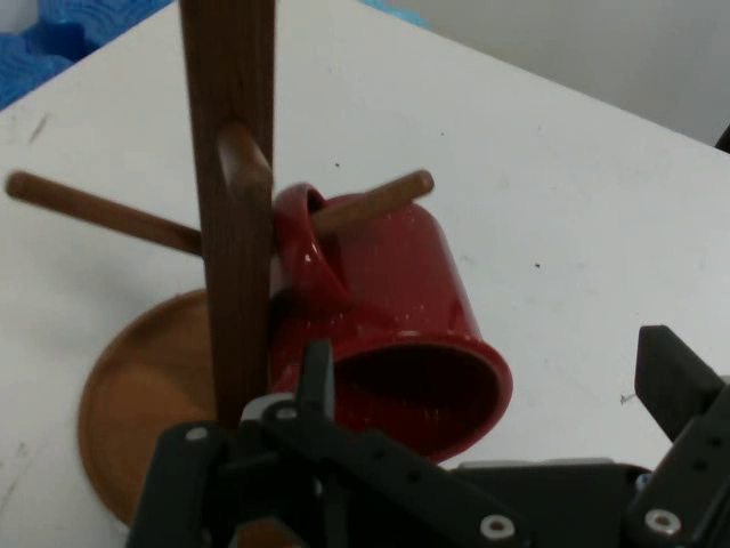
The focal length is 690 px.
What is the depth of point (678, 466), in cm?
10.8
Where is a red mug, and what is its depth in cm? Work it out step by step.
Location: (376, 290)
Opposite edges: (271, 319), (476, 325)
Size in the image = √((476 − 271)² + (325 − 319)²) = 205 px
True size ≈ 7.9 cm
Depth = focal length × true size ÷ size in the image = 690 × 7.9 ÷ 205 = 26.6 cm
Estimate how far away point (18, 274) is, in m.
0.384
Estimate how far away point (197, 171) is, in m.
0.207
